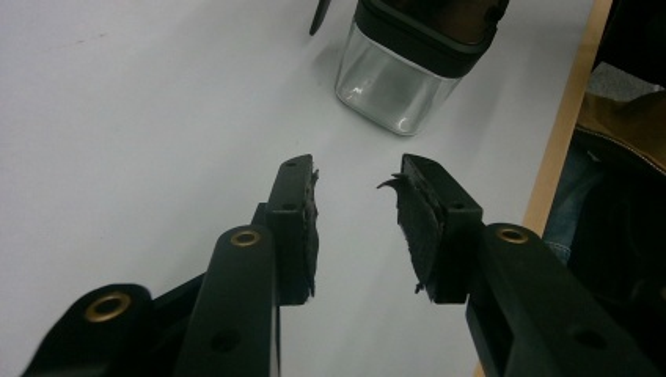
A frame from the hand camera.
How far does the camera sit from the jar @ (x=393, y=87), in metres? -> Looks like 0.207 metres.
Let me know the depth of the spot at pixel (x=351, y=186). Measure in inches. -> Roughly 8.8 inches.
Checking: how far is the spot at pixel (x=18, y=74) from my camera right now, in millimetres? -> Approximately 211 millimetres.
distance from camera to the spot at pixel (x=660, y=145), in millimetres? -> The spot at pixel (x=660, y=145) sits about 292 millimetres away.
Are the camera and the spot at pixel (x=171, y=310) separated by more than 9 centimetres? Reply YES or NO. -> NO
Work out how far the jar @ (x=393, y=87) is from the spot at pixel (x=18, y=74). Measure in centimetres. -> They're about 23.4 centimetres apart.
